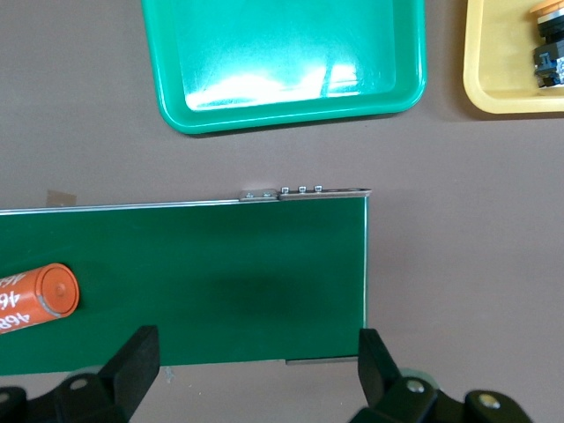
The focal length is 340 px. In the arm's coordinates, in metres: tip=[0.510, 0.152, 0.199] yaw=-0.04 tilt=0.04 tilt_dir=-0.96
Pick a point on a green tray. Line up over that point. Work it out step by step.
Green tray: at (291, 53)
Going straight down, the gripper lands at: (266, 258)
Gap right in the picture ≈ 0.026 m
Gap up in the picture ≈ 0.188 m
Picture right, in the arm's axes = (cos(yaw), sin(yaw)) = (cos(-0.04), sin(-0.04)) = (0.999, -0.040)
Picture up, in the arm's axes = (-sin(yaw), cos(yaw)) = (0.040, 0.999)
Move = gap right × picture right + gap up × picture up = 0.026 × (0.999, -0.040) + 0.188 × (0.040, 0.999) = (0.033, 0.187) m
New position = tip + move = (0.510, 0.152) + (0.033, 0.187) = (0.543, 0.339) m
Distance to move = √(0.033² + 0.187²) = 0.190 m
Lined up already (within 0.02 m)? 0.190 ≥ 0.02, so no
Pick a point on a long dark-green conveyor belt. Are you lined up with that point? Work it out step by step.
Long dark-green conveyor belt: at (221, 274)
Going straight down, the gripper lands at: (266, 258)
Gap right in the picture ≈ -0.039 m
Gap up in the picture ≈ -0.014 m
Picture right, in the arm's axes = (cos(yaw), sin(yaw)) = (cos(-0.04), sin(-0.04)) = (0.999, -0.040)
Picture up, in the arm's axes = (-sin(yaw), cos(yaw)) = (0.040, 0.999)
Move = gap right × picture right + gap up × picture up = -0.039 × (0.999, -0.040) + (-0.014) × (0.040, 0.999) = (-0.040, -0.012) m
New position = tip + move = (0.510, 0.152) + (-0.040, -0.012) = (0.470, 0.140) m
Distance to move = √((-0.040)² + (-0.012)²) = 0.042 m
Lined up (within 0.02 m)? 0.042 ≥ 0.02, so no
